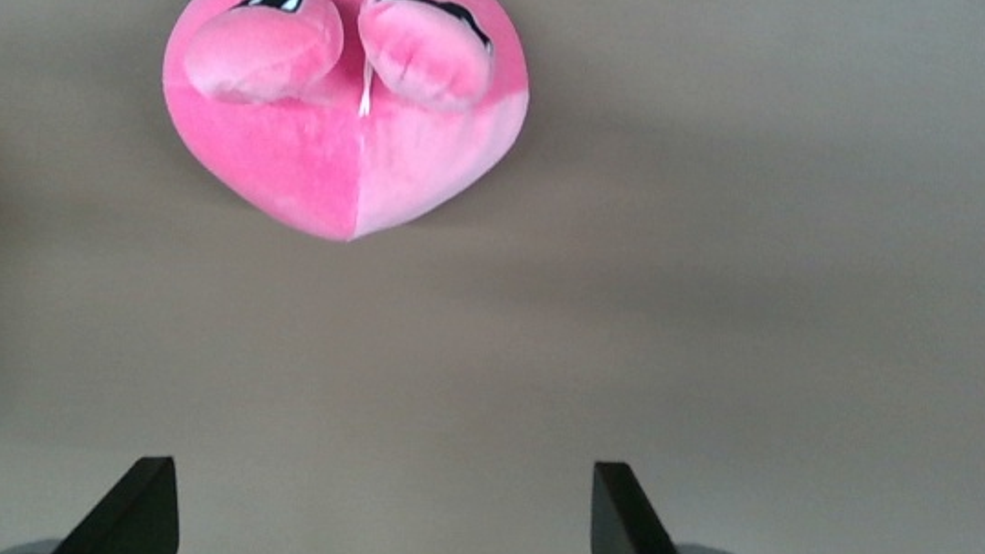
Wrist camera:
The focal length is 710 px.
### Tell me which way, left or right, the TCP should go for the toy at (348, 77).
left

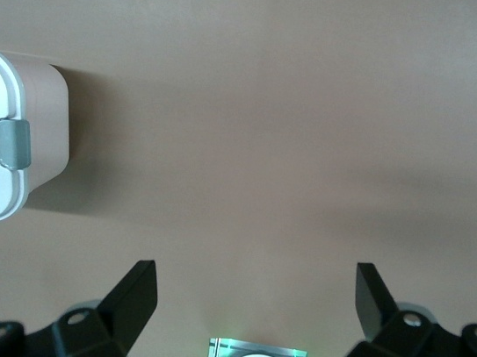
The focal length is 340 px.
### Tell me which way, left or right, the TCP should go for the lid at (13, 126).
left

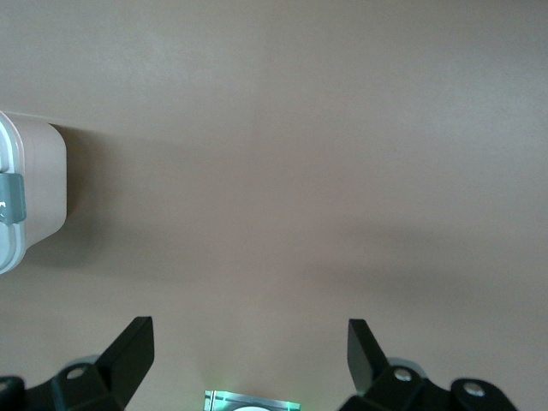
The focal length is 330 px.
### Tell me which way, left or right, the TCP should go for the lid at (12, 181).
left

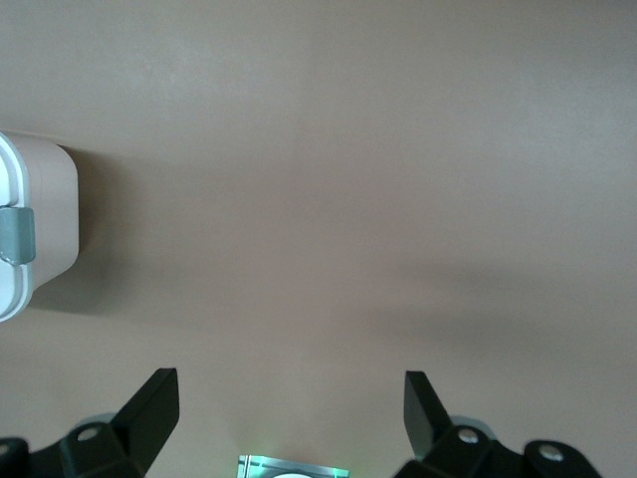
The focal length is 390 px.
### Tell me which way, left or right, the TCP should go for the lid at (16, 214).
left

